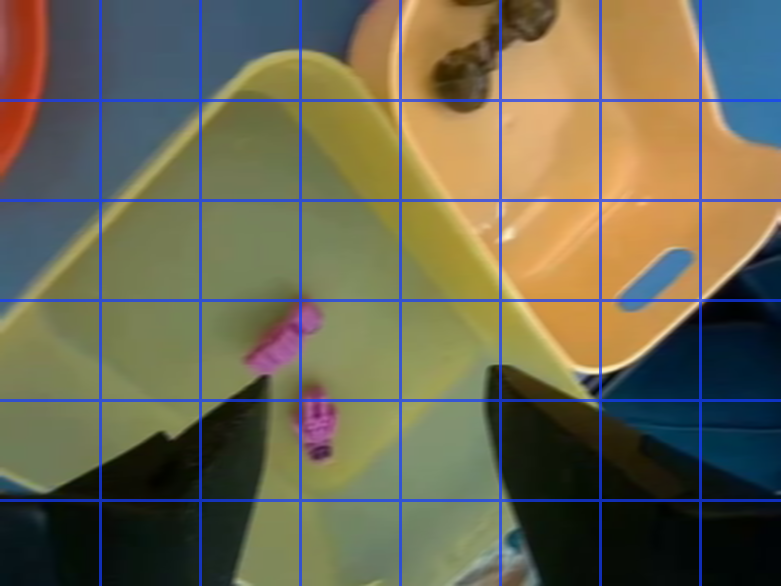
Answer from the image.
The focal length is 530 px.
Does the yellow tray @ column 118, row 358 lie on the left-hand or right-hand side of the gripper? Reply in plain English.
The side of the gripper that the yellow tray @ column 118, row 358 is on is the left.

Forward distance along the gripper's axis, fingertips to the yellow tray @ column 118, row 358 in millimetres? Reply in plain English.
The axial distance from the jaws to the yellow tray @ column 118, row 358 is 80 mm.

